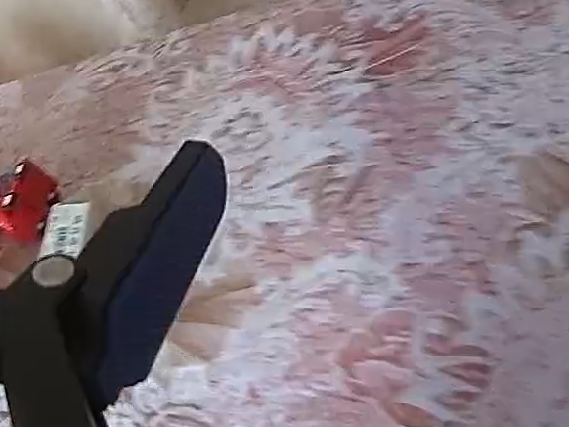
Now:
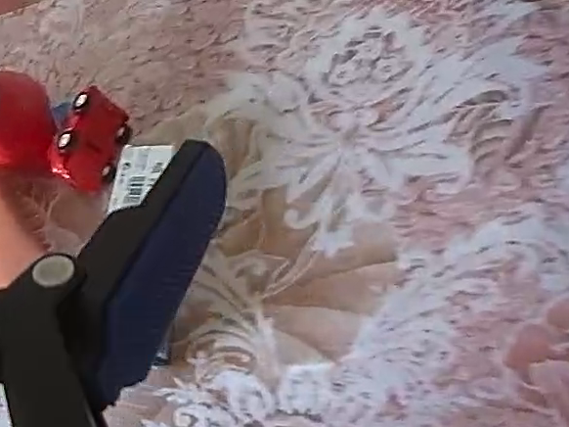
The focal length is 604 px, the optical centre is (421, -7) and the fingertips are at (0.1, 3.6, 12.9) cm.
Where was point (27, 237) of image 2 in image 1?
out of view
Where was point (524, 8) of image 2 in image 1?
[363, 87]
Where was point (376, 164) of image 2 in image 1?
[242, 214]
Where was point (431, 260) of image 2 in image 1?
[280, 286]
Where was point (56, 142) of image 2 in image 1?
[0, 203]
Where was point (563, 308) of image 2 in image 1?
[380, 321]
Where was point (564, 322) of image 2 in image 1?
[381, 331]
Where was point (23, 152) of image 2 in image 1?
out of view
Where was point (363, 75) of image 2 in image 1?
[235, 146]
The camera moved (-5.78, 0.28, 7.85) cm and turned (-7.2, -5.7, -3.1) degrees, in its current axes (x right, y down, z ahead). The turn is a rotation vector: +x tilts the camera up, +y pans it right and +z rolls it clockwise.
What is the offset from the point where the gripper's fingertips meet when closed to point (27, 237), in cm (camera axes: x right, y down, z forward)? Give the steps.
Match in image 1: out of view, so can't triangulate
Depth by eye ≈ 24.2 cm
Right of the camera ≈ -20.2 cm
Down from the camera ≈ 12.5 cm
From the fingertips = (right, down, depth) - fingertips = (-20.2, 12.5, 24.2) - (0.1, 3.6, 12.9) = (-20.3, 8.9, 11.3) cm
Would the fingertips close on that exact spot? no
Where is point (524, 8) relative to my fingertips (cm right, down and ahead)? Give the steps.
Match in image 1: (363, 87)
Lens distortion: small
Without the rotation = (363, 87) rotated by (7.2, 5.7, 3.1) degrees = (421, 8)
Parallax in x = 421 - 524 = -103 px
Pixels from centre = 421 - 421 = 0 px
Depth = (focal length × move right - pixels from centre × move ahead) / parallax = (604 × (-5.78) - 0 × 7.85) / (-103) = (-3491.12 - 0) / (-103) = -3491.12 / (-103) = 33.9 cm
Right of the camera = (x - centre x) × depth / focal length = (524 - 421) × 33.9 / 604 = 5.8 cm
Down from the camera = (y - centre y) × depth / focal length = (8 - (-7)) × 33.9 / 604 = 0.8 cm
From the fingertips = (right, down, depth) - fingertips = (5.8, 0.8, 33.9) - (0.1, 3.6, 12.9) = (5.7, -2.8, 21.0) cm
Would the fingertips close on that exact spot? no
